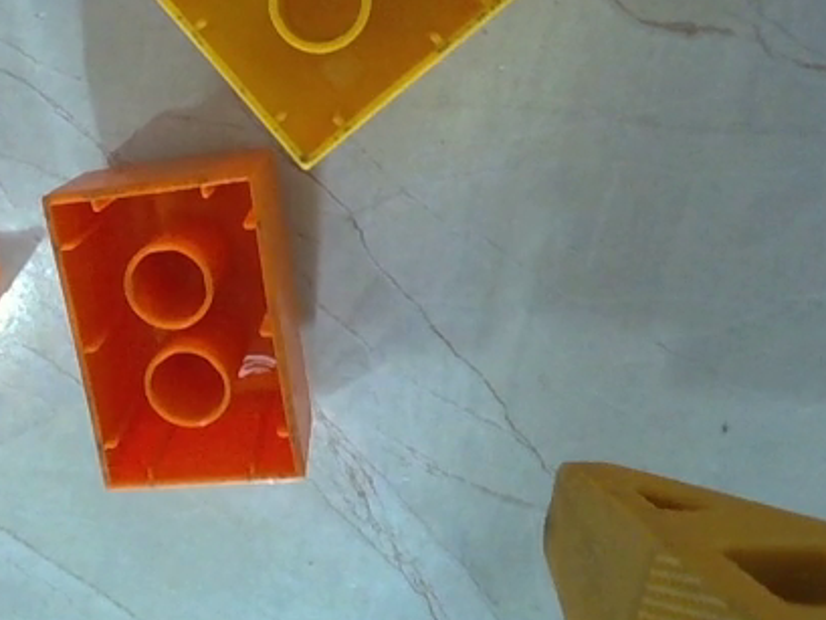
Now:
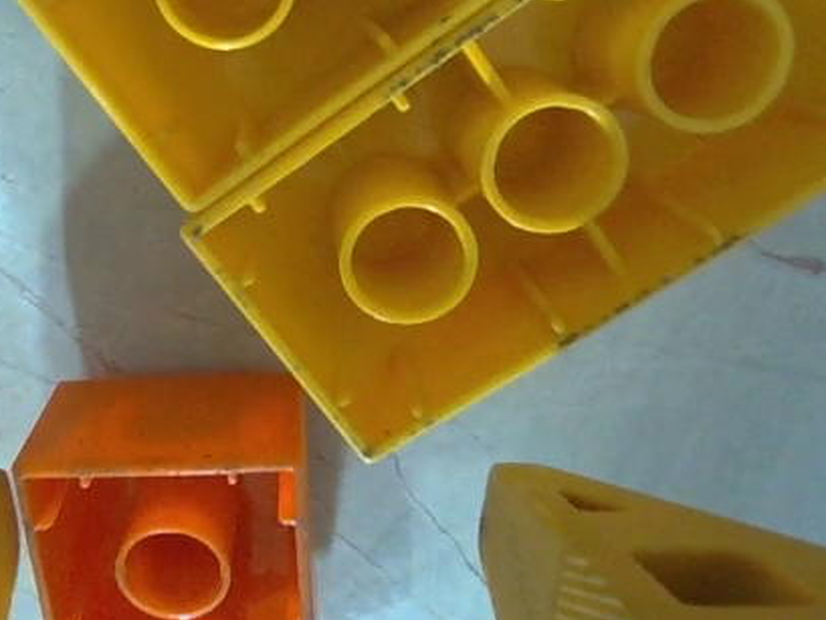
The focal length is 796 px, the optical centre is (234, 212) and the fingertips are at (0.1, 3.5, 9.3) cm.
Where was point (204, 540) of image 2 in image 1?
[191, 255]
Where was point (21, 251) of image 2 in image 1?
[53, 74]
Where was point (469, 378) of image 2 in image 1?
[375, 88]
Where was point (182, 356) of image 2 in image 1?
[179, 149]
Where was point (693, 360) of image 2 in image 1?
[597, 122]
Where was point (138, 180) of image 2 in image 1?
[136, 6]
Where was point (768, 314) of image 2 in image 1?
[654, 75]
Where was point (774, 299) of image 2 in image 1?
[657, 62]
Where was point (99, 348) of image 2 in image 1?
[116, 151]
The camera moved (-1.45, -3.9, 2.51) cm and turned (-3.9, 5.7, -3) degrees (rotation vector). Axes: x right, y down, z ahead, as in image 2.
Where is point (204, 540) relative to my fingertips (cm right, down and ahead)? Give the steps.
Match in image 1: (191, 255)
Lens distortion: small
Without the rotation = (191, 255) rotated by (3.9, -5.7, 3) degrees = (110, 197)
Parallax in y = 197 - 540 = -343 px
Pixels from centre = 197 - 212 = -15 px
Depth = (focal length * move down - pixels from centre * move ahead) / parallax = (796 * (-3.9) - (-15) * 2.51) / (-343) = (-3104.4 - (-37.65)) / (-343) = -3066.75 / (-343) = 8.9 cm
Right of the camera = (x - centre x) * depth / focal length = (204 - 234) * 8.9 / 796 = -0.3 cm
Down from the camera = (y - centre y) * depth / focal length = (540 - 212) * 8.9 / 796 = 3.7 cm
From the fingertips = (right, down, depth) - fingertips = (-0.3, 3.7, 8.9) - (0.1, 3.5, 9.3) = (-0.4, 0.2, -0.4) cm
If I closed now, would that point be between the fingertips? yes
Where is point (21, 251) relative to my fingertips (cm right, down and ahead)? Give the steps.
Match in image 1: (53, 74)
Lens distortion: small
Without the rotation = (53, 74) rotated by (3.9, -5.7, 3) degrees = (-27, 1)
Parallax in y = 1 - 251 = -250 px
Pixels from centre = 1 - 212 = -211 px
Depth = (focal length * move down - pixels from centre * move ahead) / parallax = (796 * (-3.9) - (-211) * 2.51) / (-250) = (-3104.4 - (-529.61)) / (-250) = -2574.79 / (-250) = 10.3 cm
Right of the camera = (x - centre x) * depth / focal length = (21 - 234) * 10.3 / 796 = -2.8 cm
Down from the camera = (y - centre y) * depth / focal length = (251 - 212) * 10.3 / 796 = 0.5 cm
From the fingertips = (right, down, depth) - fingertips = (-2.8, 0.5, 10.3) - (0.1, 3.5, 9.3) = (-2.9, -3.0, 1.0) cm
If I closed now, would that point be between the fingertips? no
